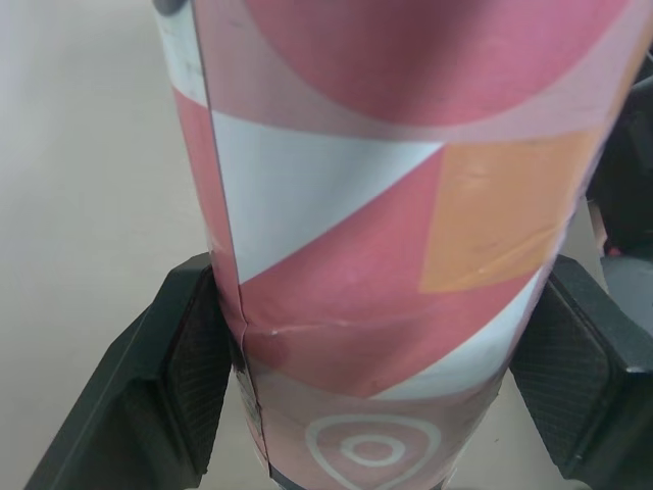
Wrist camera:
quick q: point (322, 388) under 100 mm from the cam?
yes
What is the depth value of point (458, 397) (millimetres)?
63
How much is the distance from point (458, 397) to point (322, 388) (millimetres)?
22
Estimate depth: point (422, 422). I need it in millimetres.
65
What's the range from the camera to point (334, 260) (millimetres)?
52
